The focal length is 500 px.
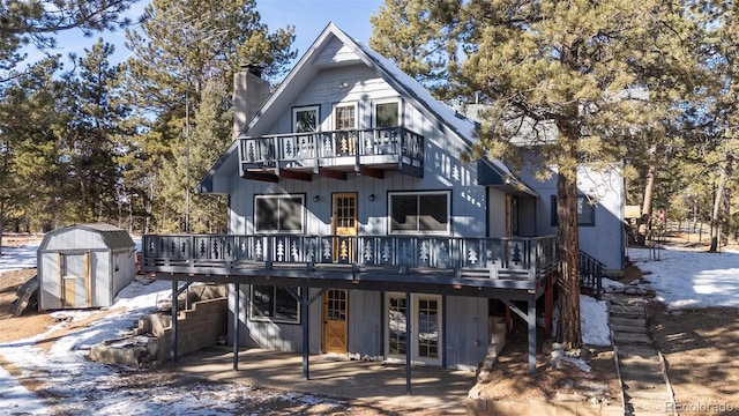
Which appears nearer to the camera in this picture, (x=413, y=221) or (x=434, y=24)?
(x=434, y=24)

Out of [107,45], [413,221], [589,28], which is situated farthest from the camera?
[107,45]

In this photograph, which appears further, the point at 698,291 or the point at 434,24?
the point at 698,291

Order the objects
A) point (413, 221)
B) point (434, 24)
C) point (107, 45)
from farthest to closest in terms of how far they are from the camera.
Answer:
point (107, 45)
point (413, 221)
point (434, 24)

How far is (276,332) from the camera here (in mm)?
16188

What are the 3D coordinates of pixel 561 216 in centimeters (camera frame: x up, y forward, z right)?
(-21, 1227, 474)

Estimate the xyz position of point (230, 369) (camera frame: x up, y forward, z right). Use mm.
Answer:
(-4550, 14039, -3930)

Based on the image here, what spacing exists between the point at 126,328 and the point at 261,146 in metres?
7.94

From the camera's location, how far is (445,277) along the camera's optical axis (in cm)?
1162

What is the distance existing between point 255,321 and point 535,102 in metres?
11.1

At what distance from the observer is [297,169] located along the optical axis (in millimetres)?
14055

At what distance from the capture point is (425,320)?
1438 centimetres

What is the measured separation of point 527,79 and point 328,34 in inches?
258

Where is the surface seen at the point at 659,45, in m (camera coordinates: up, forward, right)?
(3.59, 11.00, 6.43)

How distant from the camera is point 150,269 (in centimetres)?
1470

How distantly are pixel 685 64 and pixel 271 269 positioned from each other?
35.7 feet

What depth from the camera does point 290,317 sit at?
52.7ft

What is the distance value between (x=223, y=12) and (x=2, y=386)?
22788 millimetres

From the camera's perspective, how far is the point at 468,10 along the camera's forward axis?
37.3 ft

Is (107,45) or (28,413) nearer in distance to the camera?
(28,413)

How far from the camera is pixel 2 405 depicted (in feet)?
35.0

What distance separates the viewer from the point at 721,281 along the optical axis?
17.8 meters

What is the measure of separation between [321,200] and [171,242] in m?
4.60
